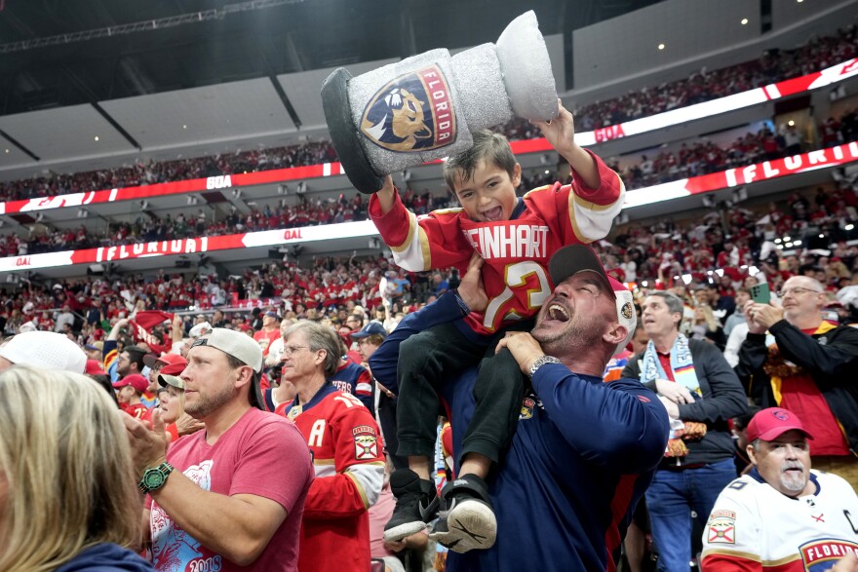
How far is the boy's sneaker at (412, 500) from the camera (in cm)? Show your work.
Edges: (407, 468), (398, 541)
Actual size across the view ≈ 21.3 cm
Size in pixels = sqrt((407 - 398)^2 + (541 - 468)^2) = 74 px
Focal length ≈ 580 px
Depth = focal length * actual size / size in pixels = 580 * 21.3 / 74 = 166.9 cm
